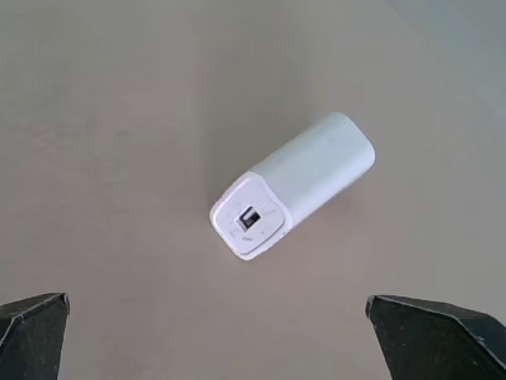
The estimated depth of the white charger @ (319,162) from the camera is 15cm.
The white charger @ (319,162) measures 2cm across.
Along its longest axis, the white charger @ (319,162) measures 6cm.
